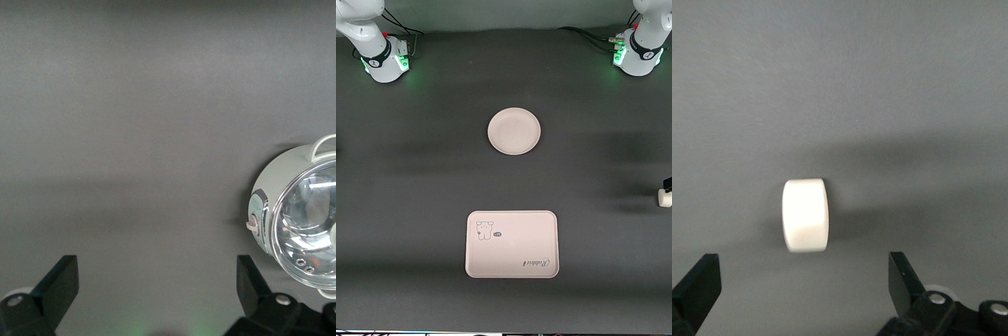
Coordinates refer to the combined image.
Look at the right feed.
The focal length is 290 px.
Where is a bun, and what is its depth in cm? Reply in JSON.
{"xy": [806, 214], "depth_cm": 23.0}
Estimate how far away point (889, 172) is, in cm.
26.4
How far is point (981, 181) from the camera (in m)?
0.27
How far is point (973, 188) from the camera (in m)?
0.27
